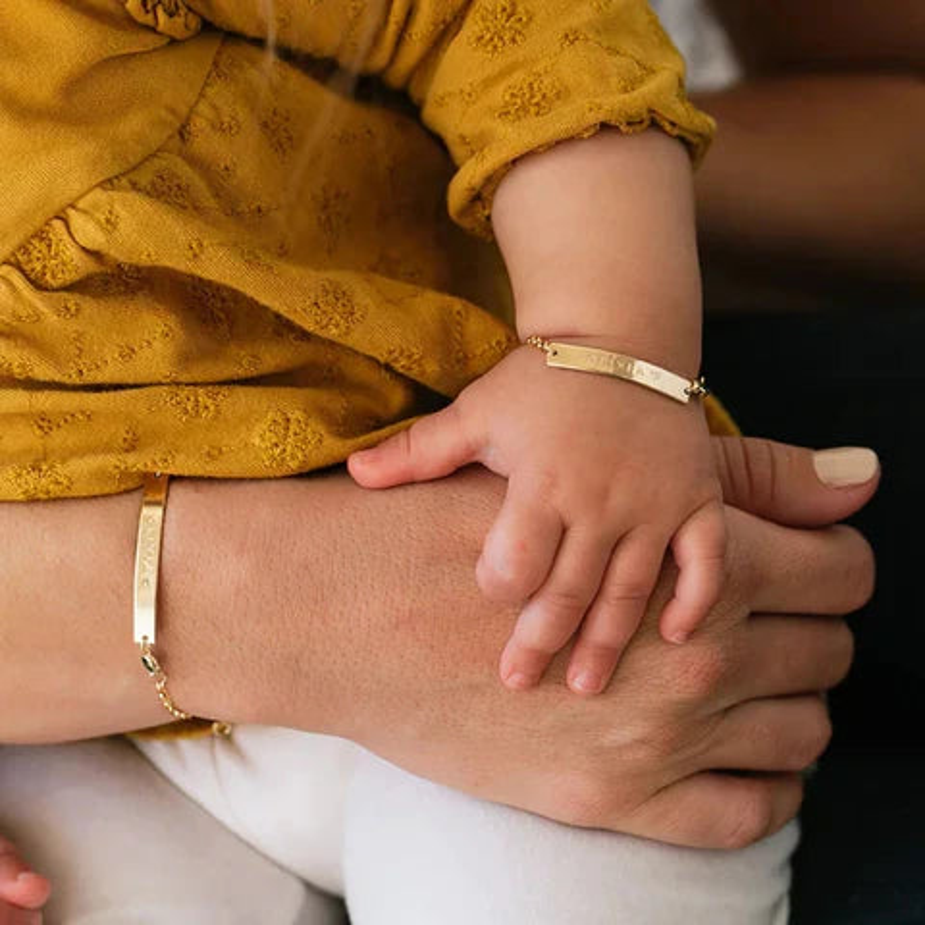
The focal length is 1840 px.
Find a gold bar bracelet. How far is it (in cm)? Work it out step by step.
Position in the image: (619, 369)
Opposite edges: (525, 342), (708, 394)
Apparent size = √((708 - 525)² + (394 - 342)²) = 190 px
Real size ≈ 3.9 cm
Distance from the camera = focal length × real size / apparent size = 1840 × 3.9 / 190 = 37.8 cm
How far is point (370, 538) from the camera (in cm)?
38.6
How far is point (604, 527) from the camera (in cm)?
36.9
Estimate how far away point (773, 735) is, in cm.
41.0
